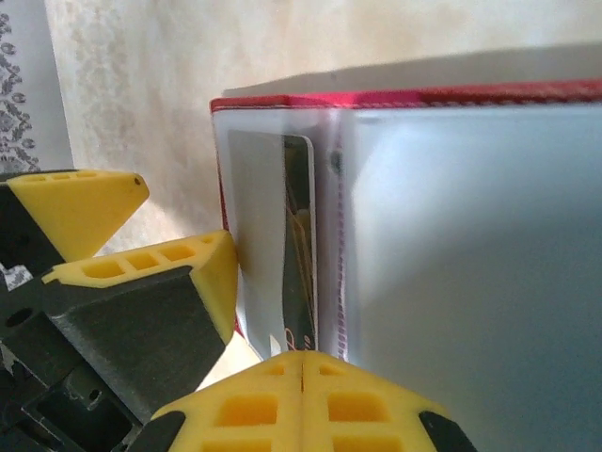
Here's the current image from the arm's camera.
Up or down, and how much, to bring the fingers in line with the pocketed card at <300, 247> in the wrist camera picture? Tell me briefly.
Target offset 1.8 cm up.
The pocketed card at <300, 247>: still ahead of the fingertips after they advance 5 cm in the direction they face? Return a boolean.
false
